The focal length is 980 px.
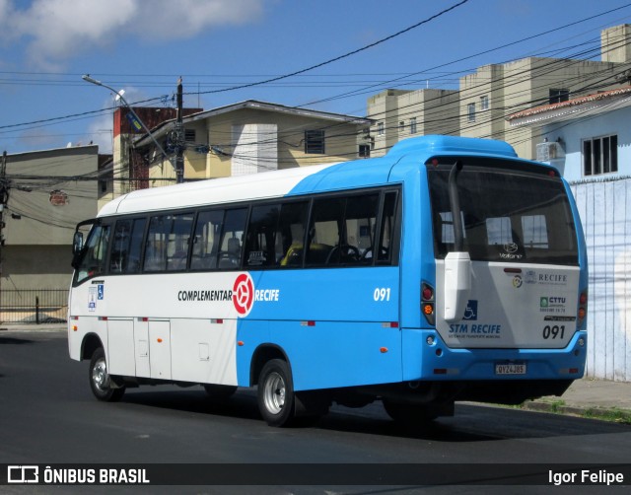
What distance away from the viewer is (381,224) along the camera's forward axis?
1121cm

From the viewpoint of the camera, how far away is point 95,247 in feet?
56.4

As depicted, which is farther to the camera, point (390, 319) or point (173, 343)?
point (173, 343)

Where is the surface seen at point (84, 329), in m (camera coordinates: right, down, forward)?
(-4.09, 1.46, 17.33)

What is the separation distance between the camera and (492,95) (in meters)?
68.9

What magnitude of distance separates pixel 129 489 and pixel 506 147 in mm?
6391

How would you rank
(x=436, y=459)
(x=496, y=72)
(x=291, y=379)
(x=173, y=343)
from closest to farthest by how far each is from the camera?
(x=436, y=459)
(x=291, y=379)
(x=173, y=343)
(x=496, y=72)

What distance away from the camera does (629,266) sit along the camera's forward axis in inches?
717

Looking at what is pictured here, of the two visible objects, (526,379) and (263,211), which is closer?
(526,379)

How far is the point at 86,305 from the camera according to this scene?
56.8ft

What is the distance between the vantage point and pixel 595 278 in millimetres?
19109

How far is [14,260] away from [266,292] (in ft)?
146

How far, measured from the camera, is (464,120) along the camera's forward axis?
234 ft

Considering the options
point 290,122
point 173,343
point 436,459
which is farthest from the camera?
point 290,122

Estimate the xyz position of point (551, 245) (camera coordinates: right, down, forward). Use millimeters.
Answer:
(2790, -29, 11570)

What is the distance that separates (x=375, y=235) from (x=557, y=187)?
2.40 metres

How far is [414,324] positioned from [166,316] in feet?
18.6

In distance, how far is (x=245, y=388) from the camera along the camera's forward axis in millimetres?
19344

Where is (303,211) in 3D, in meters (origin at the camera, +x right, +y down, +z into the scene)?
(-0.16, -0.46, 12.57)

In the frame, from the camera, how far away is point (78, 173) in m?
57.7

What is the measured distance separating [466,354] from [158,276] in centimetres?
624

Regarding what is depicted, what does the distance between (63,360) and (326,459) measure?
18.5 meters
